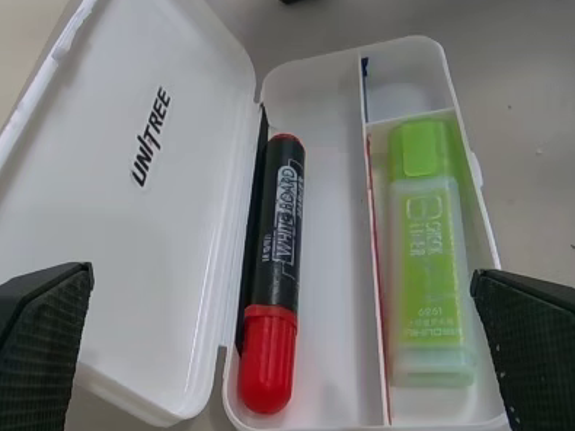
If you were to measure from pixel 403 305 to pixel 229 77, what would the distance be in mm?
138

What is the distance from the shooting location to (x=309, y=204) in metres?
0.224

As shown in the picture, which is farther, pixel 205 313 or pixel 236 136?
pixel 236 136

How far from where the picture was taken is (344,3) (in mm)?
330

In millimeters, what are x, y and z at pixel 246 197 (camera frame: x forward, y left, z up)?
(221, 16, 7)

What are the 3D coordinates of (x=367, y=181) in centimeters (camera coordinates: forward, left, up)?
(21.8, -2.9, 1.3)

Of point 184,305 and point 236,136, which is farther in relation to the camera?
point 236,136

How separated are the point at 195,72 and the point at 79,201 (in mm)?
104

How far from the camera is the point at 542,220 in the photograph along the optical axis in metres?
0.195

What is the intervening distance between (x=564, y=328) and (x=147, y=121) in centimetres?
15.0

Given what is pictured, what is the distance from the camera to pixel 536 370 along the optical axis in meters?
0.083

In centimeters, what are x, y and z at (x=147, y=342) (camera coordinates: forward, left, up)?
(15.8, 3.9, -3.6)

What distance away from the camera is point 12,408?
0.065m

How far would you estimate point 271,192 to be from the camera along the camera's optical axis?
216mm

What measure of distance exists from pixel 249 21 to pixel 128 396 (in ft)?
0.846

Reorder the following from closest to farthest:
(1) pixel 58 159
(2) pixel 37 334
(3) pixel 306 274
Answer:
1. (2) pixel 37 334
2. (1) pixel 58 159
3. (3) pixel 306 274

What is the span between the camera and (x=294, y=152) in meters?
0.233

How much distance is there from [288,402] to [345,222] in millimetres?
73

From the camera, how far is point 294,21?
0.330 m

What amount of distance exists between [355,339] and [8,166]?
11.1 centimetres

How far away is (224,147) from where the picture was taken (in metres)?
0.234

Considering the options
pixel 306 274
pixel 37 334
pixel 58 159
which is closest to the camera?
pixel 37 334

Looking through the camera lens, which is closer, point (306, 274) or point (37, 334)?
point (37, 334)
